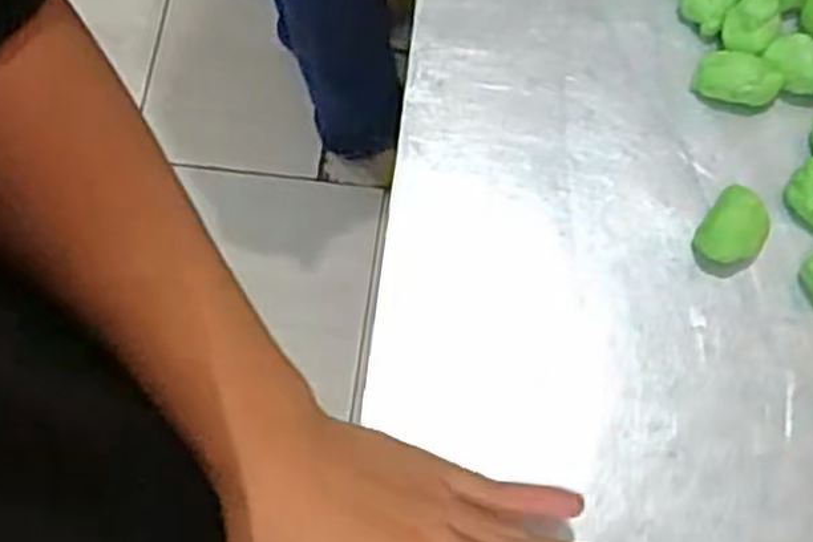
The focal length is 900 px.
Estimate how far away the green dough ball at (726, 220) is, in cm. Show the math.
Endpoints: (755, 192), (709, 263)
True span ≈ 4.1 cm
Span in the image = √((755 − 709)² + (263 − 192)²) = 85 px
Distance = focal length × true span / span in the image = 900 × 4.1 / 85 = 43.4 cm
